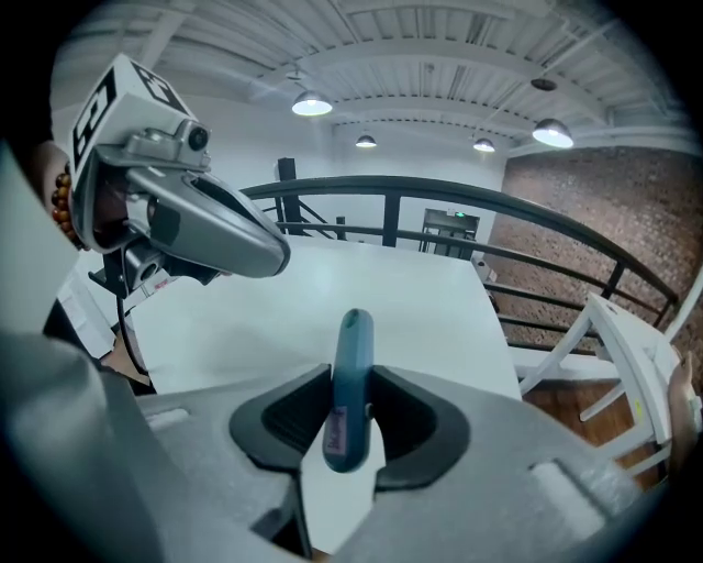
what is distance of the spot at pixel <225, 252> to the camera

Approximately 0.08 m.

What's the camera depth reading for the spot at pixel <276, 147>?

Approximately 3.19 m.

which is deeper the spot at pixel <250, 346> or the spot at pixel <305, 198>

The spot at pixel <305, 198>.

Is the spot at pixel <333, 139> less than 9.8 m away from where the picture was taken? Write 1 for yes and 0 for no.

1

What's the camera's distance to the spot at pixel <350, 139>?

Approximately 4.68 m.

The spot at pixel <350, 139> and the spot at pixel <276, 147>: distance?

Approximately 2.86 m.

